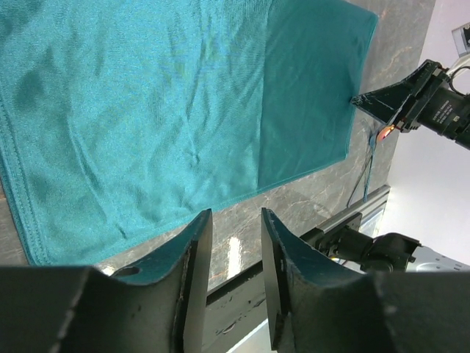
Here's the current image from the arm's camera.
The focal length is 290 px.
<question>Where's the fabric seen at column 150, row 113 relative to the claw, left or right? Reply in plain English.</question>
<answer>With respect to the fingers, the fabric seen at column 150, row 113 is located on the left.</answer>
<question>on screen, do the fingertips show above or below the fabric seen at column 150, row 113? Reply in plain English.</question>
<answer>In the photo, the fingertips are below the fabric seen at column 150, row 113.</answer>
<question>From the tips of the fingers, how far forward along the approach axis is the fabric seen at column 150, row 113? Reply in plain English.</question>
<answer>The gripper's remaining advance to be level with the fabric seen at column 150, row 113 is 10.8 cm.</answer>
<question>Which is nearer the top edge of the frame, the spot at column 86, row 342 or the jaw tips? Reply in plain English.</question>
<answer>The jaw tips are nearer the top of the frame than the spot at column 86, row 342.</answer>
